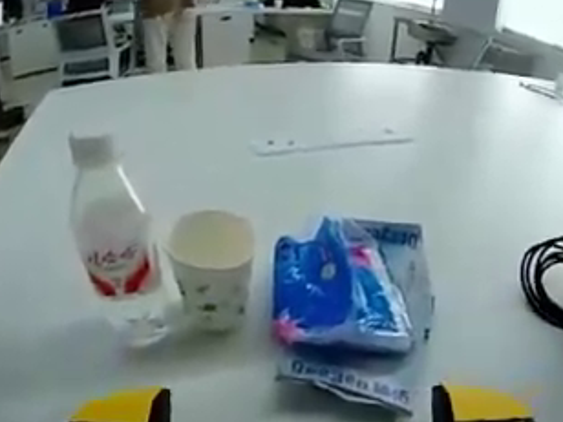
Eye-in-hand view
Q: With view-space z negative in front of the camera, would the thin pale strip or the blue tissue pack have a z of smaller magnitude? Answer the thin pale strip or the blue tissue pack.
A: the blue tissue pack
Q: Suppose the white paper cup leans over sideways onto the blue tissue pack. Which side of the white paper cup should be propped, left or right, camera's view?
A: right
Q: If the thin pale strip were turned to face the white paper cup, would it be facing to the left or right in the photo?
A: left
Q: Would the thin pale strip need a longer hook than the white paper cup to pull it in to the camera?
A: yes
